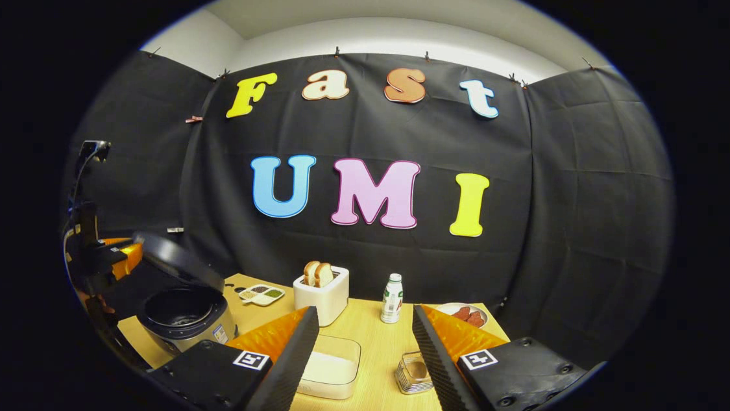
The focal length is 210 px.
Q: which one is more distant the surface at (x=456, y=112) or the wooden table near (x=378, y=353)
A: That's the surface at (x=456, y=112).
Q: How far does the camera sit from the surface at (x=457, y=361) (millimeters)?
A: Depth: 61 mm.
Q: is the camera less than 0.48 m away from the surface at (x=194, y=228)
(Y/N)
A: N
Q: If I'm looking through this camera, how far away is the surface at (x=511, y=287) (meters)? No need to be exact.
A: About 0.80 m from the camera.
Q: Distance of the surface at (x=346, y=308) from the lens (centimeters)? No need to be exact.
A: Roughly 69 cm from the viewpoint.
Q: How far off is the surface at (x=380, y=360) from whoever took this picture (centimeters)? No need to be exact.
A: 39 cm or so.
